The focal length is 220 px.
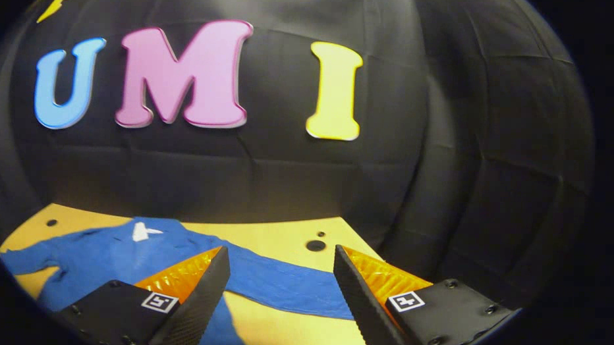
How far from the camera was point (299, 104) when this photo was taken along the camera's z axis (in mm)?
517

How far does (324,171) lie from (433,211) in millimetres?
481

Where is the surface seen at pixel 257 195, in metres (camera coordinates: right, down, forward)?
(-0.141, 0.077, 0.587)

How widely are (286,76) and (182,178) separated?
16.41 inches

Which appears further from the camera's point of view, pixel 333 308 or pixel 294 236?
pixel 294 236

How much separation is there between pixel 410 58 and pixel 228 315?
0.947 meters

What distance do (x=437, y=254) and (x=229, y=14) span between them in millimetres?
1162

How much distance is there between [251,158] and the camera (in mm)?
535

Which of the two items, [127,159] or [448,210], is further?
[448,210]

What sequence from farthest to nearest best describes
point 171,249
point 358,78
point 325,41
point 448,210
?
point 448,210
point 358,78
point 325,41
point 171,249

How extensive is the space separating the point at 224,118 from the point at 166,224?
378 mm

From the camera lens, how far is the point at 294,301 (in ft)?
1.044

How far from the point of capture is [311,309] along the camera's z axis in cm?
29.8

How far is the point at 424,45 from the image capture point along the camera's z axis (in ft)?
1.957

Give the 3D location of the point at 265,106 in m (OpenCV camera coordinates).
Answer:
(-0.100, -0.185, 0.493)

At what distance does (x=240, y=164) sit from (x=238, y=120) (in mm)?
131

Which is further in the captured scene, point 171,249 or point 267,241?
point 267,241

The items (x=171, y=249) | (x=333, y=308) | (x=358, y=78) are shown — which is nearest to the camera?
(x=333, y=308)

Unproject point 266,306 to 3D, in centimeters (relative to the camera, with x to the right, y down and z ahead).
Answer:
(-6.1, 27.0, 29.6)

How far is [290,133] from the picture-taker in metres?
0.541

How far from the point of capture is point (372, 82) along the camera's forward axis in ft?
1.850

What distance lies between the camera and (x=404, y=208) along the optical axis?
2.555 ft

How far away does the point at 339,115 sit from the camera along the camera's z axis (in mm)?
563
